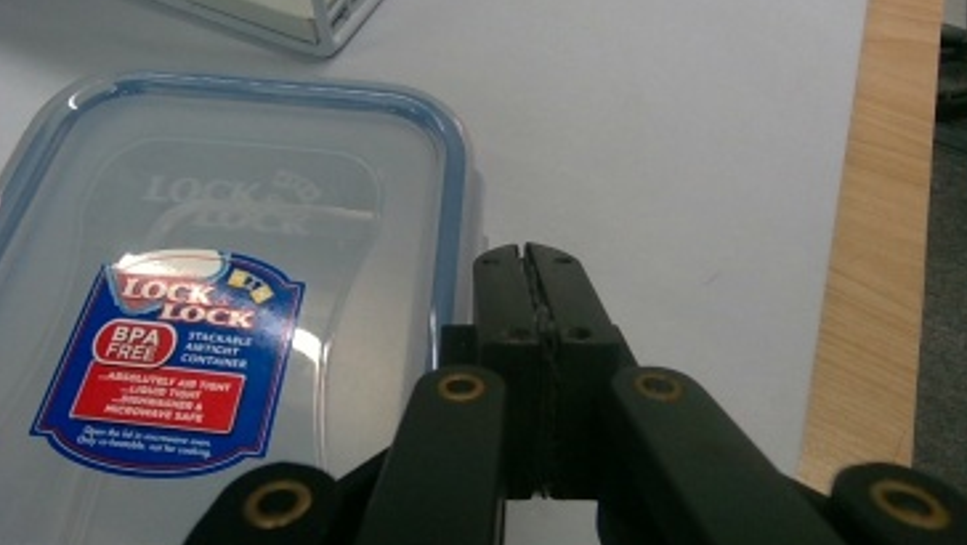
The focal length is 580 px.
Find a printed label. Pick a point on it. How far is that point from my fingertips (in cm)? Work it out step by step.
Where the fingertips would meet: pixel (517, 304), depth ≈ 11.2 cm
Printed label: pixel (168, 362), depth ≈ 13.6 cm
Ahead = object depth - fingertip depth = 13.6 - 11.2 = 2.4 cm
Right of the fingertips ≈ -8.1 cm
Down from the fingertips ≈ 1.6 cm
Distance = √(ahead² + right² + down²) = √(2.4² + (-8.1)² + 1.6²) = 8.6 cm
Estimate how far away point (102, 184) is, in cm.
16.9
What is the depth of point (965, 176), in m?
0.968
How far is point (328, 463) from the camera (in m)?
0.134
